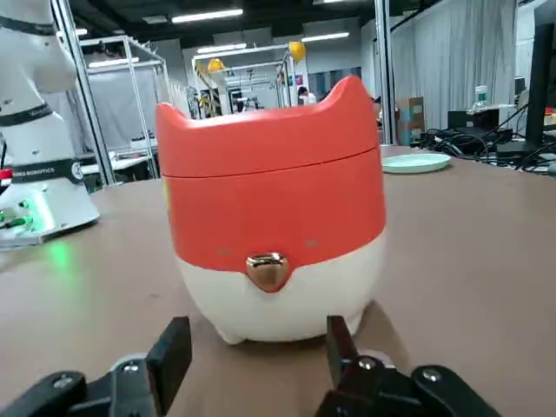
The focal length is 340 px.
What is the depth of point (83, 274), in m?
0.47
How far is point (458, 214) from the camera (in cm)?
51.0
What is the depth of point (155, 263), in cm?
48.0
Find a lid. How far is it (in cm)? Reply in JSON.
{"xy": [263, 141], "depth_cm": 19.3}
